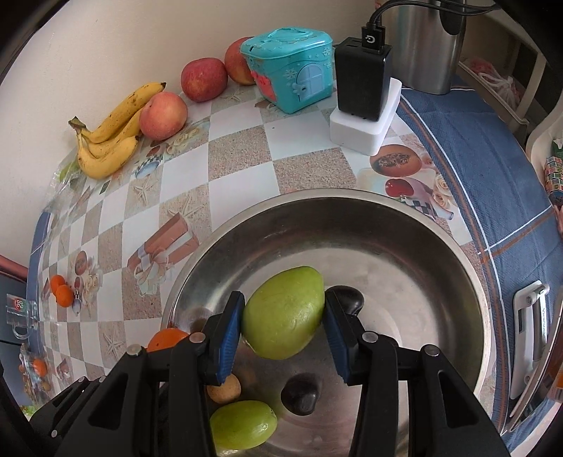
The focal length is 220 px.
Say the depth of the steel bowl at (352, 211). 13.5 centimeters.
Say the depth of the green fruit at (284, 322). 9.2 centimeters.
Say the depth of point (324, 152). 18.3 centimeters.
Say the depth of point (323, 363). 13.1 centimeters.
